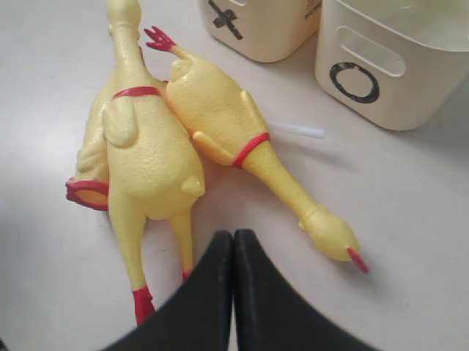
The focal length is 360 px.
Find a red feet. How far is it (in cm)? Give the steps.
Location: (163, 43)
Edge pixels: (151, 47), (163, 32)
Apparent size = √((163 − 151)² + (47 − 32)²) = 19 px
True size ≈ 2.6 cm
Distance = focal length × true size / apparent size = 360 × 2.6 / 19 = 49.3 cm
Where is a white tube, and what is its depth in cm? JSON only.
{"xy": [289, 128], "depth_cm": 44.6}
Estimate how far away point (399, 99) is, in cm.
36.8
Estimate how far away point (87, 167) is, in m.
0.35
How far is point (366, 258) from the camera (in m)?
0.37
